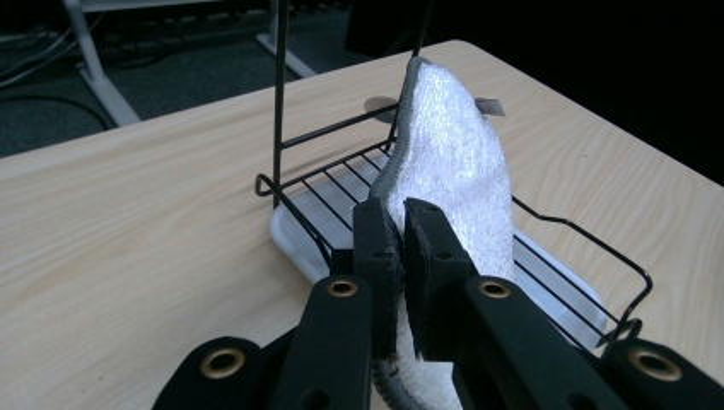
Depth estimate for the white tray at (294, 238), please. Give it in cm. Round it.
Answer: ~22 cm.
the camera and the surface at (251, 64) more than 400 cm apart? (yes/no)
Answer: No.
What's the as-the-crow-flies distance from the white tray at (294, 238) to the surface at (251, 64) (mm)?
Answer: ~1655 mm.
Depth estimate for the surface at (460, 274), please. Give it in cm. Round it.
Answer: ~8 cm.
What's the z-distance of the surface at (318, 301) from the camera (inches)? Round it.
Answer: ~3 in.
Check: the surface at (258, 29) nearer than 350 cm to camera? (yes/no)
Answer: Yes.
